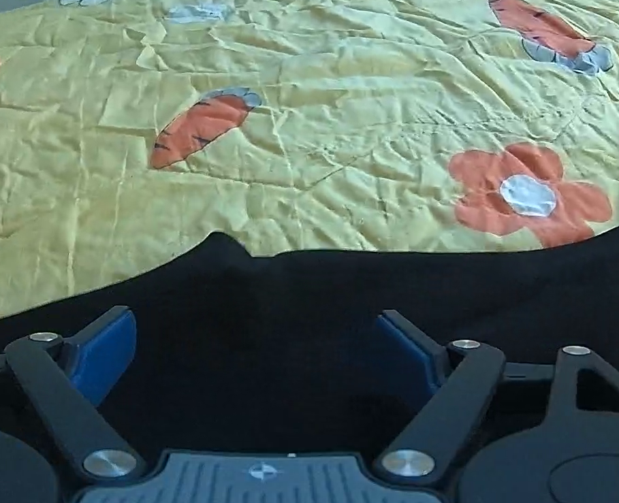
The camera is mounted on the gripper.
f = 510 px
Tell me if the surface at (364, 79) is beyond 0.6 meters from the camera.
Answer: No
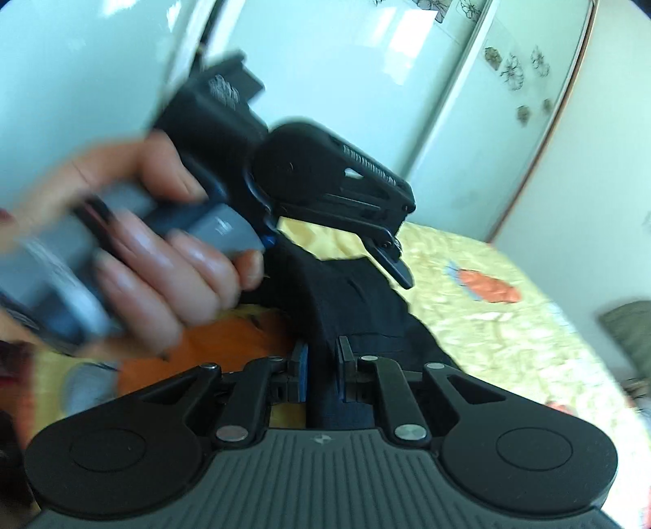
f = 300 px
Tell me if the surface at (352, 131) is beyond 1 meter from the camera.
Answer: No
